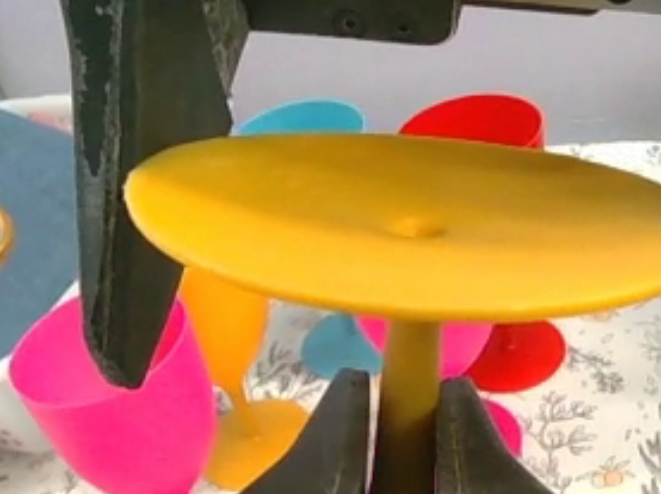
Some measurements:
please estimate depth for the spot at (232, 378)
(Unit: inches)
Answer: Around 20.6 in.
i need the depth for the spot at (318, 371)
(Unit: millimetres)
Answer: The spot at (318, 371) sits about 624 mm away.
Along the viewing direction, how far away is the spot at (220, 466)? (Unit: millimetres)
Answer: The spot at (220, 466) sits about 574 mm away.
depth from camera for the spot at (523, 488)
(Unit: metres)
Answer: Close to 0.095 m.
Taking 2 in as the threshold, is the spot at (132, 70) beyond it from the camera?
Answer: Yes.
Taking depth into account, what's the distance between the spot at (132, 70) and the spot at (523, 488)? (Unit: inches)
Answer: It's about 2.8 in.
